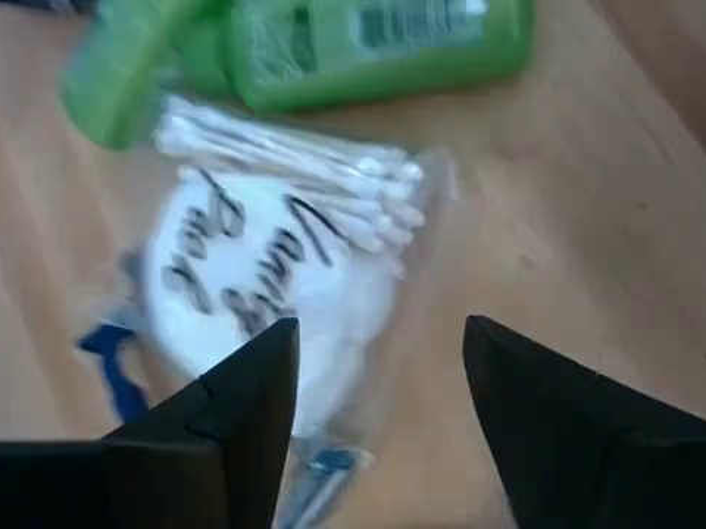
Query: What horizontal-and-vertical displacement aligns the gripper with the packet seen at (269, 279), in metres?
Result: 0.03 m to the left, 0.00 m up
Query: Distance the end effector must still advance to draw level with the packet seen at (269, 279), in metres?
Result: 0.03 m
